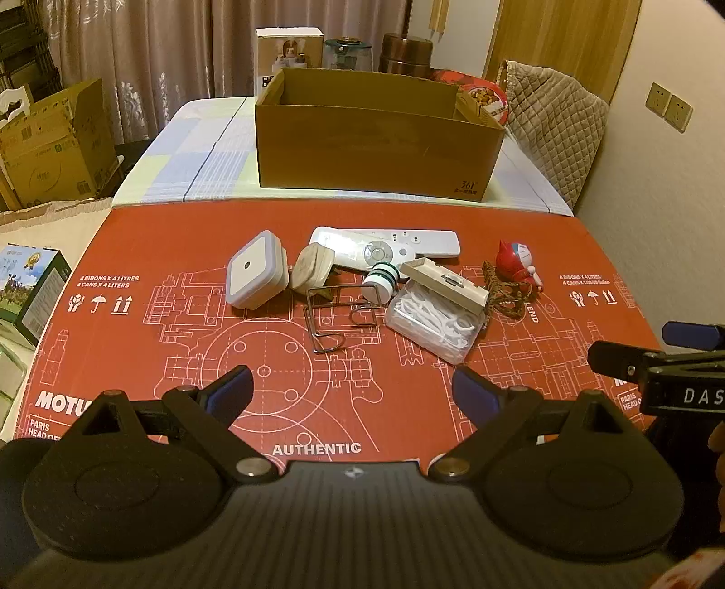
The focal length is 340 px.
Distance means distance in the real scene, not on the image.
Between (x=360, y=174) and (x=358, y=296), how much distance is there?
196 mm

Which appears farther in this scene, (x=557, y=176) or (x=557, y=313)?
(x=557, y=176)

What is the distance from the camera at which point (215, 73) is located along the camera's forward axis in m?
1.24

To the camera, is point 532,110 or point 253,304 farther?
point 532,110

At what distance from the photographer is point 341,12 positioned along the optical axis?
1.13 m

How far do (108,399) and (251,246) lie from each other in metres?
0.26

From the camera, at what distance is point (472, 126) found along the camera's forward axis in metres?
0.39

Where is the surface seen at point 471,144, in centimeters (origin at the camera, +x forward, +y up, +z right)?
(41.6, 19.7, 16.1)

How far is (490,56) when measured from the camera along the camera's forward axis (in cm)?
67.3

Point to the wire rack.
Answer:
[338, 313]

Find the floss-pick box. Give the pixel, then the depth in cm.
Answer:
(437, 320), 30.9 cm

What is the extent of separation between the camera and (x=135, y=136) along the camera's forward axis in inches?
56.27

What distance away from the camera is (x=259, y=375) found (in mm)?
280

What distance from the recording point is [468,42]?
0.75m

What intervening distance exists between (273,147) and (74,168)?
97.3 cm

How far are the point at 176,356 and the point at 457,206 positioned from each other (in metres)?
0.42

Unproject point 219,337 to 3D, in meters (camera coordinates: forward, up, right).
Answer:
(0.300, -0.047, -0.126)

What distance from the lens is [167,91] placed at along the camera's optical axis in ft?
4.25

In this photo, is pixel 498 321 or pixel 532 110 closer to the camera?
pixel 498 321
